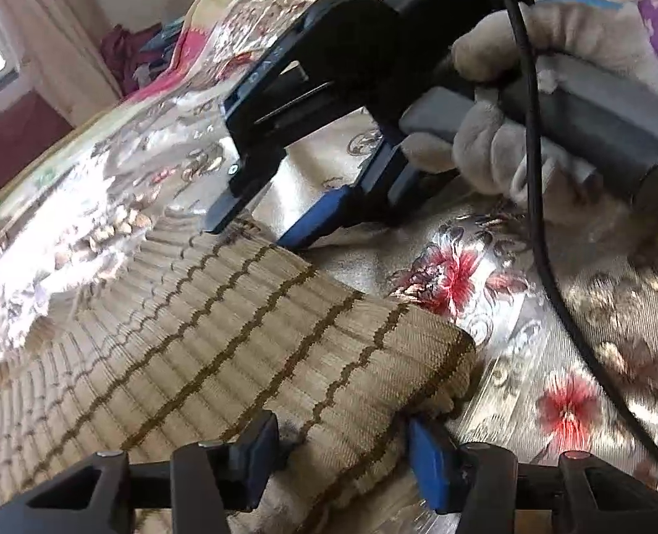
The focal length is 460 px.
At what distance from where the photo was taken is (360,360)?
17.2cm

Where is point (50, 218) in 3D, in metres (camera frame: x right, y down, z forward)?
(-0.416, -0.082, 0.597)

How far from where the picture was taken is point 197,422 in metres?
0.181

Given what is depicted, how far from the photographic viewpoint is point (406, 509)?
0.422ft

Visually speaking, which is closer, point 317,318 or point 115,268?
point 317,318

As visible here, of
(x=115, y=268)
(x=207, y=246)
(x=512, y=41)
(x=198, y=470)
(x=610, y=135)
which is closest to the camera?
(x=198, y=470)

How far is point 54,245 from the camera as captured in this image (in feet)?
1.558

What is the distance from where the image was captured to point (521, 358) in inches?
6.09

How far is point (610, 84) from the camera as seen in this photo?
0.125m

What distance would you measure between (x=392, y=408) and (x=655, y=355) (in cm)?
9.5

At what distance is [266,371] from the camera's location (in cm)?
18.8

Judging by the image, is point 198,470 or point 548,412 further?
point 548,412

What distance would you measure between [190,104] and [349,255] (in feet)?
1.860

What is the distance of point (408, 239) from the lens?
0.797ft

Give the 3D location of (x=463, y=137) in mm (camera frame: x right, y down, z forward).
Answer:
(50, -49, 163)

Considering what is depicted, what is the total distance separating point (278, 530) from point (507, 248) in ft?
0.493

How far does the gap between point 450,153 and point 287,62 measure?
7.7 centimetres

